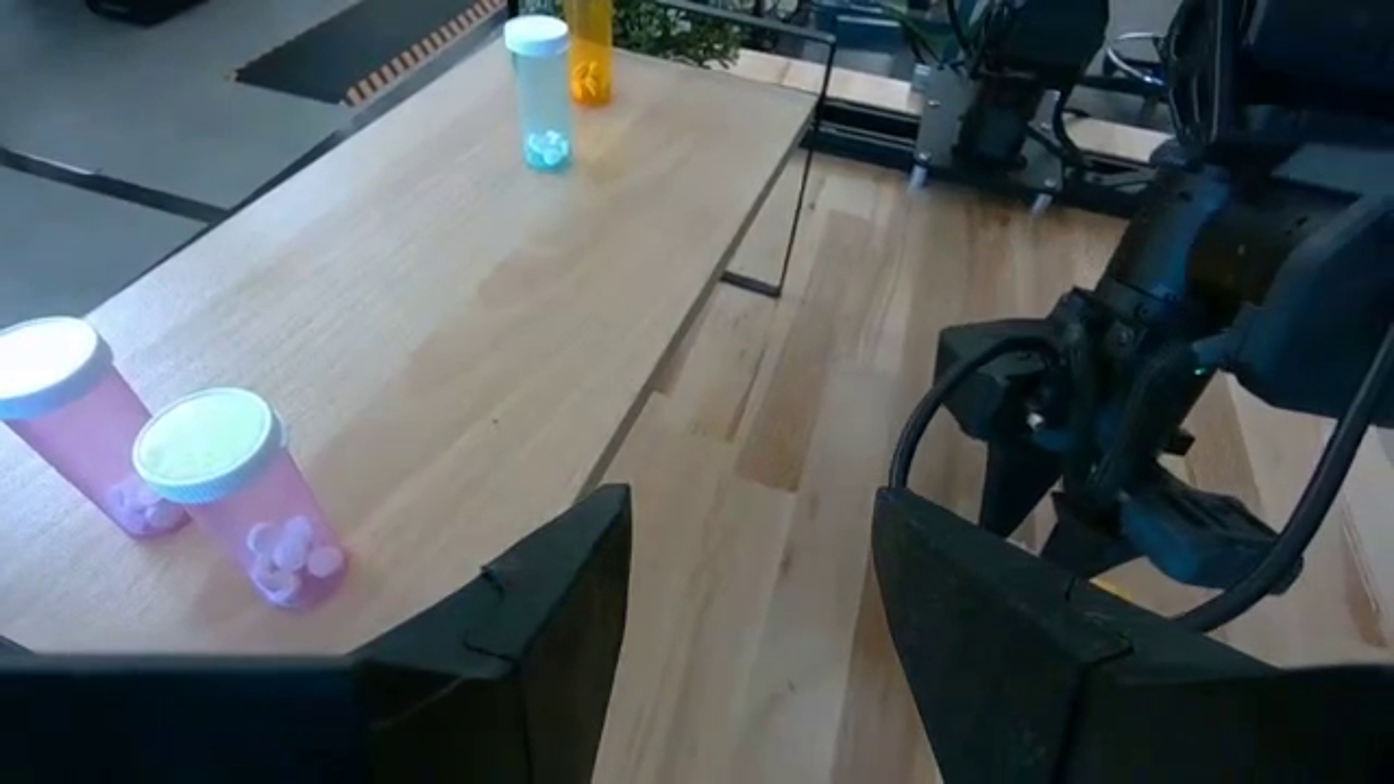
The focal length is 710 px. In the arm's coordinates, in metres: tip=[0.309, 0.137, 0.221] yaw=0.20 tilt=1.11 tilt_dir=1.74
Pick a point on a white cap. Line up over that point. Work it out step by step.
White cap: pixel (55, 351)
Spot straight below the gripper: (723, 727)
Gap right in the image ≈ -0.155 m
Gap up in the image ≈ 0.055 m
Image right, in the arm's axes = (cos(yaw), sin(yaw)) = (cos(0.20), sin(0.20)) = (0.980, 0.199)
Image up, in the arm's axes = (-sin(yaw), cos(yaw)) = (-0.199, 0.980)
Move = gap right × image right + gap up × image up = -0.155 × (0.980, 0.199) + 0.055 × (-0.199, 0.980) = (-0.163, 0.023) m
New position = tip + move = (0.309, 0.137) + (-0.163, 0.023) = (0.146, 0.160) m
Distance to move = √((-0.163)² + 0.023²) = 0.165 m
Already lined up (within 0.02 m)? 0.165 ≥ 0.02, so no
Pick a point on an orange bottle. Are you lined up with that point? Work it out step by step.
Orange bottle: pixel (593, 88)
Spot straight below the gripper: (723, 727)
Gap right in the image ≈ -0.063 m
Gap up in the image ≈ 0.318 m
Image right, in the arm's axes = (cos(yaw), sin(yaw)) = (cos(0.20), sin(0.20)) = (0.980, 0.199)
Image up, in the arm's axes = (-sin(yaw), cos(yaw)) = (-0.199, 0.980)
Move = gap right × image right + gap up × image up = -0.063 × (0.980, 0.199) + 0.318 × (-0.199, 0.980) = (-0.125, 0.299) m
New position = tip + move = (0.309, 0.137) + (-0.125, 0.299) = (0.184, 0.436) m
Distance to move = √((-0.125)² + 0.299²) = 0.324 m
Lined up (within 0.02 m)? 0.324 ≥ 0.02, so no
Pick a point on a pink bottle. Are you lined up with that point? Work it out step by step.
Pink bottle: pixel (75, 412)
Spot straight below the gripper: (723, 727)
Gap right in the image ≈ -0.153 m
Gap up in the image ≈ 0.047 m
Image right, in the arm's axes = (cos(yaw), sin(yaw)) = (cos(0.20), sin(0.20)) = (0.980, 0.199)
Image up, in the arm's axes = (-sin(yaw), cos(yaw)) = (-0.199, 0.980)
Move = gap right × image right + gap up × image up = -0.153 × (0.980, 0.199) + 0.047 × (-0.199, 0.980) = (-0.159, 0.016) m
New position = tip + move = (0.309, 0.137) + (-0.159, 0.016) = (0.150, 0.153) m
Distance to move = √((-0.159)² + 0.016²) = 0.160 m
Lined up (within 0.02 m)? 0.160 ≥ 0.02, so no
